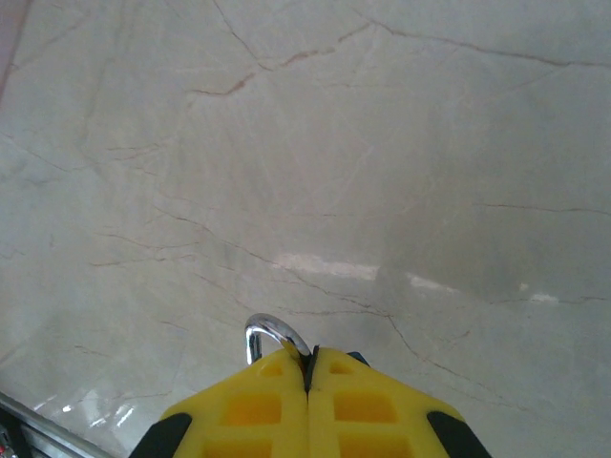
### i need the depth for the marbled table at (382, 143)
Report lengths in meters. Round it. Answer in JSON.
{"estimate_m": 0.11}

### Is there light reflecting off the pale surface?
Yes, in several spots.

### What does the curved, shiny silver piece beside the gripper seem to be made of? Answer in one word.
Metal

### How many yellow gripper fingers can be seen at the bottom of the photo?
There are two yellow gripper fingers.

